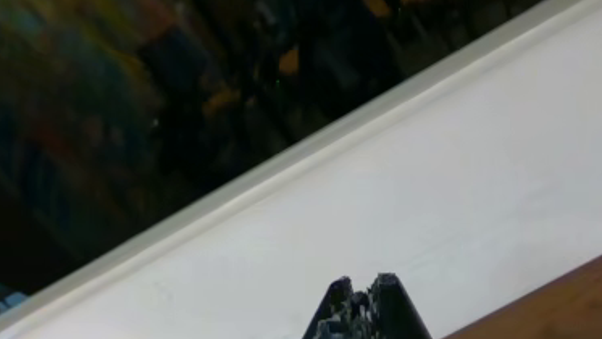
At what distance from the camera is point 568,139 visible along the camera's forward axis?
2.200 feet

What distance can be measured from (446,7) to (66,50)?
529 millimetres

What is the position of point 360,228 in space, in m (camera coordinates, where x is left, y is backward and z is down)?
(-0.083, -0.719, 0.080)

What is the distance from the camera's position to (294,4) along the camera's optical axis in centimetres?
71.6

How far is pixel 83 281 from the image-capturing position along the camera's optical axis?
765mm

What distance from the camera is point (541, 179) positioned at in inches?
27.32

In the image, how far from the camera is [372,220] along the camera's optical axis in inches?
28.14

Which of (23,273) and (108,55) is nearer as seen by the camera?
(108,55)

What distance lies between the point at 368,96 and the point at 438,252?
245 millimetres

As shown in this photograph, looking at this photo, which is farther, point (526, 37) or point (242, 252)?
point (242, 252)

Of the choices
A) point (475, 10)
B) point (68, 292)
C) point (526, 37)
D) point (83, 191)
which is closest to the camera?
point (526, 37)

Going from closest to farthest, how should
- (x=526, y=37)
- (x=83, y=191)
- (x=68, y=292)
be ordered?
(x=526, y=37) < (x=68, y=292) < (x=83, y=191)

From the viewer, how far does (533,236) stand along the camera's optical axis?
0.730m

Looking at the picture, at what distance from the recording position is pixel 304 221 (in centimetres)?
71.3

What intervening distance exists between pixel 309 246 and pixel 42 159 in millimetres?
414

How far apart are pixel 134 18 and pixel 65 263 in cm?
40.1

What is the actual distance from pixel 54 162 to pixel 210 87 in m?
0.259

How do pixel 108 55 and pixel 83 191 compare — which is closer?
pixel 108 55

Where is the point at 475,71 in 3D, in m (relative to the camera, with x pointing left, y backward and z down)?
(-0.220, -0.635, -0.123)

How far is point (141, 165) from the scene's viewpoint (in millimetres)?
805

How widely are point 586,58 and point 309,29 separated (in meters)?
0.370

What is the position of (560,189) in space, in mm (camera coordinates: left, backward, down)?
(-362, -700, 29)

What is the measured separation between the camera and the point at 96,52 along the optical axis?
744mm
